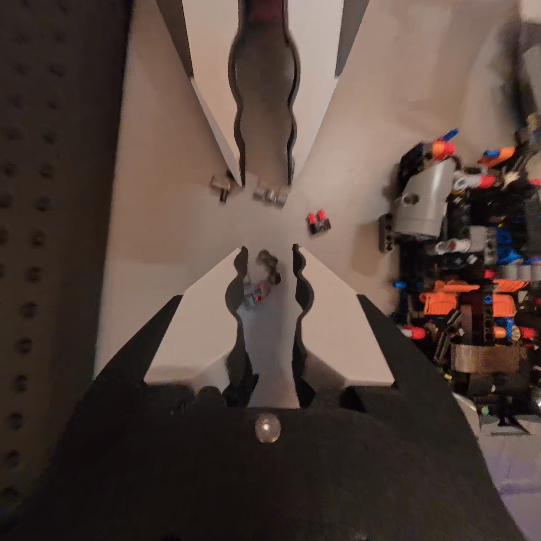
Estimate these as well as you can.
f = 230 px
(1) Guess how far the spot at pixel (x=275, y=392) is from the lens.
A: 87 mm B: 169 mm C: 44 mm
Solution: B: 169 mm
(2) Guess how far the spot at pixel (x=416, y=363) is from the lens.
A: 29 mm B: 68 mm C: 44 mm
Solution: B: 68 mm
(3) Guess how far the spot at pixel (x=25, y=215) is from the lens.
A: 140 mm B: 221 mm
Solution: A: 140 mm
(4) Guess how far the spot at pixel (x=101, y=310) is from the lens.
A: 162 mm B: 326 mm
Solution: A: 162 mm
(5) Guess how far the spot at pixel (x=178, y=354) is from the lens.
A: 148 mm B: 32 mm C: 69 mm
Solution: C: 69 mm
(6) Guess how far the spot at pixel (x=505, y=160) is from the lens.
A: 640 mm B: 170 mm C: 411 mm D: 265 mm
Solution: B: 170 mm
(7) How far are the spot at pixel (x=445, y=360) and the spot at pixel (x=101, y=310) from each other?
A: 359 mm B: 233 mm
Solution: B: 233 mm
